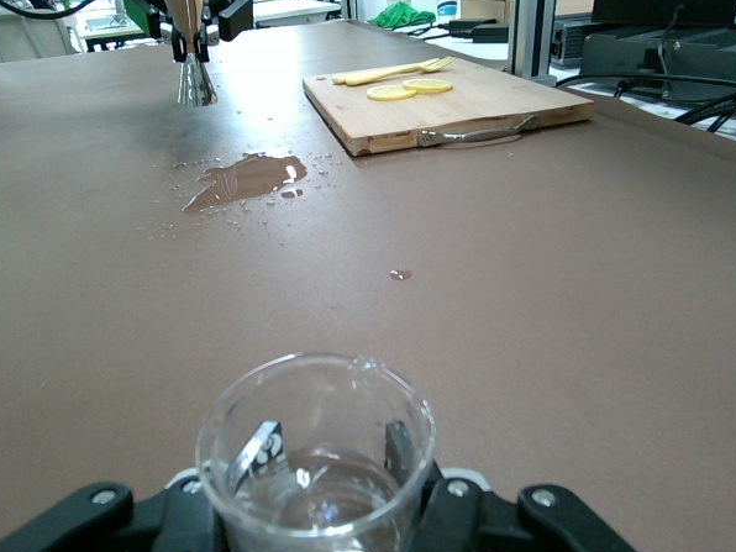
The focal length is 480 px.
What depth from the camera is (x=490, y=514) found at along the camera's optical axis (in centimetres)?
10.5

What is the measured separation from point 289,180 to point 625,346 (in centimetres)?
27.9

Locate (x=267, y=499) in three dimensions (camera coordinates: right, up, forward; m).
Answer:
(-0.023, -0.052, 0.110)

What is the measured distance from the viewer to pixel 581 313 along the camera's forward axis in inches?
8.54

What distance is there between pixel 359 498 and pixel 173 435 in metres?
0.087

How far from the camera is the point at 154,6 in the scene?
1.639ft

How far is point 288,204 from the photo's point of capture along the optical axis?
350 millimetres

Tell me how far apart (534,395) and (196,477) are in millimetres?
121

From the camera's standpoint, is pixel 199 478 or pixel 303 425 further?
pixel 303 425

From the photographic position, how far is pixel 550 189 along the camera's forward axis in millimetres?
334

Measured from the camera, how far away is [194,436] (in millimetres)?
177

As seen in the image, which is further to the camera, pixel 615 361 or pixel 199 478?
pixel 615 361

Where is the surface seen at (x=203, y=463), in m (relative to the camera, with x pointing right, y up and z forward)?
(-0.040, -0.045, 0.116)

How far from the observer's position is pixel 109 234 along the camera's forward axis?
0.336 metres

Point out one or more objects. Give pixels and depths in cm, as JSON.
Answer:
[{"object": "jigger", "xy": [194, 48], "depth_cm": 48.9}, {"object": "cup", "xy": [319, 456], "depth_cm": 13.8}]

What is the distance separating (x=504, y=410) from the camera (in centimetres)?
17.4

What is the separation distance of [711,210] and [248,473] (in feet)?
0.998

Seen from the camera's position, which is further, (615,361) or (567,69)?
(567,69)
